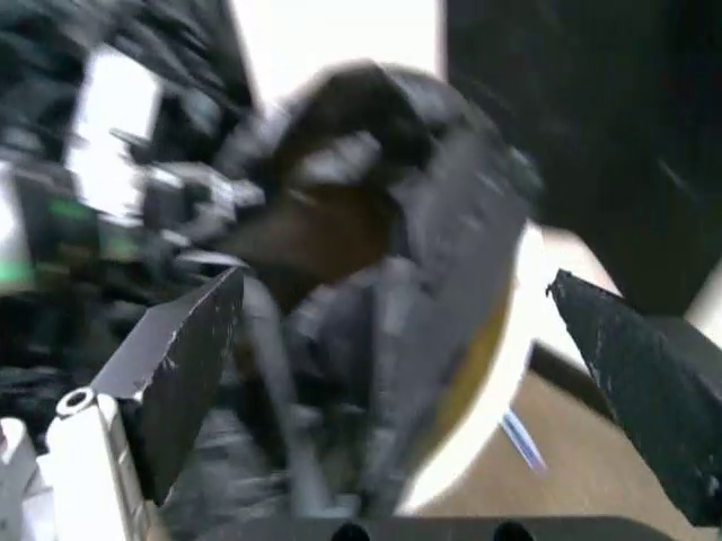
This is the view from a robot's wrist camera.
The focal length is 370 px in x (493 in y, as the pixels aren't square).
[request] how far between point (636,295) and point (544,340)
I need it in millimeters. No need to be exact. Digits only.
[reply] 202
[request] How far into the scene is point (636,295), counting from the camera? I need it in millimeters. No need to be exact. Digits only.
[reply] 362
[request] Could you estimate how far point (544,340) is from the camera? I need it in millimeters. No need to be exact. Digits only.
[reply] 555
